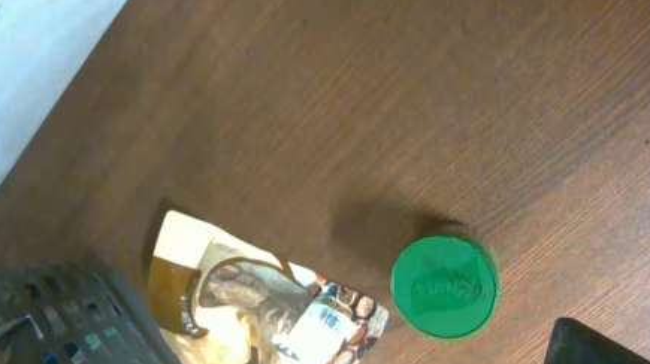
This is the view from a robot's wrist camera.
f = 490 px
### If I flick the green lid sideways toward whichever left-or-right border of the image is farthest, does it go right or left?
left

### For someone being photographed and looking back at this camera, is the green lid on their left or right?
left

